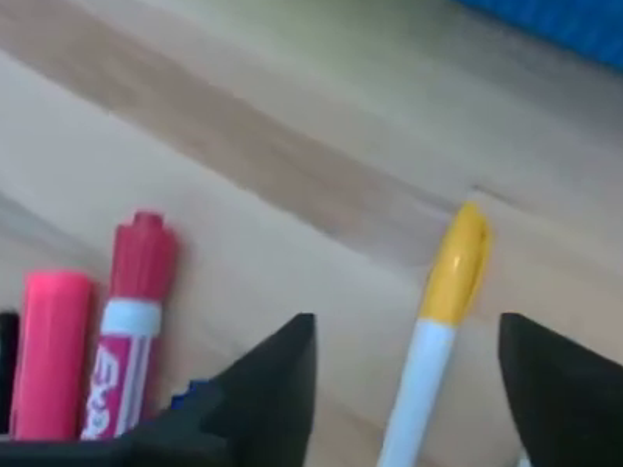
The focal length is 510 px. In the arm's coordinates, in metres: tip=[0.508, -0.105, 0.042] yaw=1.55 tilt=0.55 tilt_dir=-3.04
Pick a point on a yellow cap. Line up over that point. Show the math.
Yellow cap: pixel (455, 271)
Going straight down, the gripper lands at: (406, 331)
Gap right in the image ≈ 0.016 m
Gap up in the image ≈ 0.018 m
Image right, in the arm's axes = (cos(yaw), sin(yaw)) = (cos(1.55), sin(1.55)) = (0.021, 1.000)
Image up, in the arm's axes = (-sin(yaw), cos(yaw)) = (-1.000, 0.021)
Move = gap right × image right + gap up × image up = 0.016 × (0.021, 1.000) + 0.018 × (-1.000, 0.021) = (-0.018, 0.016) m
Goal = tip + move = (0.508, -0.105) + (-0.018, 0.016) = (0.490, -0.089) m
Length of the move = √((-0.018)² + 0.016²) = 0.024 m
Lined up to begin with (within 0.02 m)? 0.024 ≥ 0.02, so no
